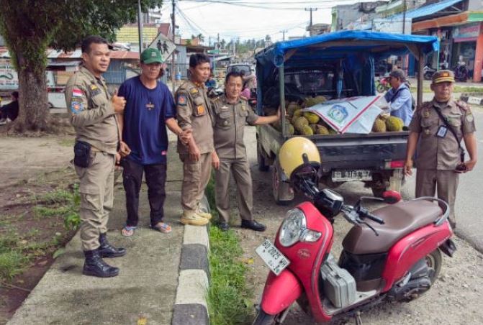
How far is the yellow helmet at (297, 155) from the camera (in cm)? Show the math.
Edge pixels: (279, 164), (317, 146)
Actual size ~ 25.6 cm
Apparent size = sqrt((317 - 279)**2 + (164 - 146)**2) = 42 px
Focal length ~ 430 px
Depth = focal length * actual size / apparent size = 430 * 25.6 / 42 = 262.1 cm
